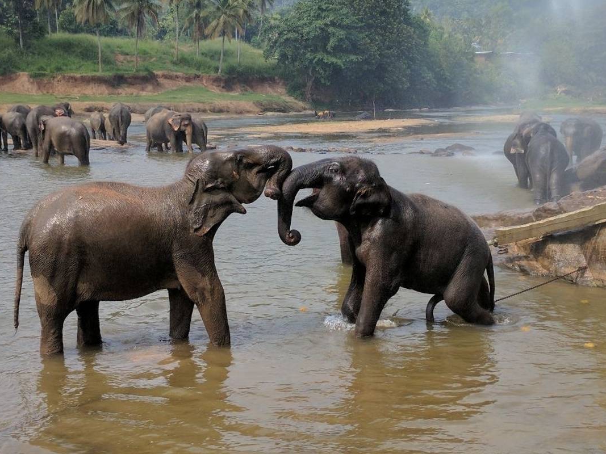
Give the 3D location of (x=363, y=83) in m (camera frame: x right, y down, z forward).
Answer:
(4.83, -11.41, 70.50)

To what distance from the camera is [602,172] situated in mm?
13853

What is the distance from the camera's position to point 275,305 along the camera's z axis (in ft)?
26.2

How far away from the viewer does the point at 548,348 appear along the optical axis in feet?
21.4

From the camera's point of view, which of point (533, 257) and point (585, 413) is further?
point (533, 257)

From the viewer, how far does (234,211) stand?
6.09 m

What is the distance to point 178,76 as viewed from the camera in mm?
60216

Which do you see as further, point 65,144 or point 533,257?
point 65,144

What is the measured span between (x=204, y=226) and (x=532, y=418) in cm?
244

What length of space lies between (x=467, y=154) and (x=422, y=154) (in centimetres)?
126

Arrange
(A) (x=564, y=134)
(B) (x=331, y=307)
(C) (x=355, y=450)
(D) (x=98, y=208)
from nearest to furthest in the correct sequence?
(C) (x=355, y=450) < (D) (x=98, y=208) < (B) (x=331, y=307) < (A) (x=564, y=134)

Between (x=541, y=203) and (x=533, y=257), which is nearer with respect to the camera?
(x=533, y=257)

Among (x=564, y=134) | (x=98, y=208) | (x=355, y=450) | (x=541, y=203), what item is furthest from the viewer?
(x=564, y=134)

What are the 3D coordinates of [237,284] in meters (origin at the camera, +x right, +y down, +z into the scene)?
(-0.65, 0.57, 8.77)

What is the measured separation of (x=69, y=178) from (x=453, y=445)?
15.2m

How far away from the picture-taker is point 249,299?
816 centimetres

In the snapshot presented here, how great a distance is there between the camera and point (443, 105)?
78.8 m

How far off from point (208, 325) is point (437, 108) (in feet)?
234

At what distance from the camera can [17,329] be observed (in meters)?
7.06

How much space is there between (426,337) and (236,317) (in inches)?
65.8

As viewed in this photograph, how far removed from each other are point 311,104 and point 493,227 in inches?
2205

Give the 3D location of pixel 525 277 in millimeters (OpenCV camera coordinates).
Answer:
(2207, 505, 8824)

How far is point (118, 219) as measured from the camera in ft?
19.3
